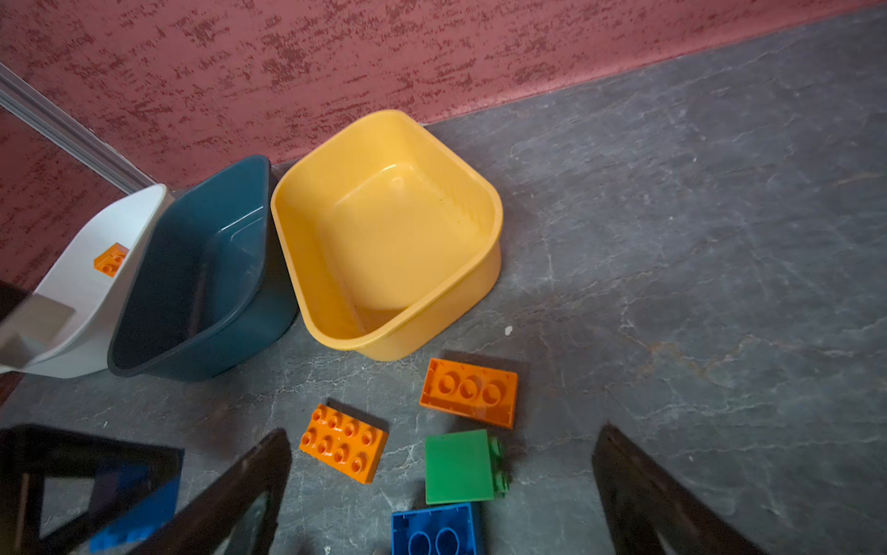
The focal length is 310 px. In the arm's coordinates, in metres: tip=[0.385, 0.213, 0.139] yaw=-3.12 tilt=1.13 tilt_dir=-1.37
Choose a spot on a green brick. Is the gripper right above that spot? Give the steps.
Green brick: pixel (460, 465)
Spot straight below the gripper: (501, 476)
Gap right in the picture ≈ -0.022 m
Gap up in the picture ≈ 0.005 m
Picture right, in the arm's axes = (cos(yaw), sin(yaw)) = (cos(-3.12), sin(-3.12)) = (-1.000, -0.022)
Picture up, in the arm's axes = (-sin(yaw), cos(yaw)) = (0.022, -1.000)
Move = gap right × picture right + gap up × picture up = -0.022 × (-1.000, -0.022) + 0.005 × (0.022, -1.000) = (0.022, -0.005) m
Goal = tip + move = (0.385, 0.213) + (0.022, -0.005) = (0.407, 0.208) m
Length of the move = √(0.022² + (-0.005)²) = 0.023 m
Lined up (within 0.02 m)? 0.023 ≥ 0.02, so no
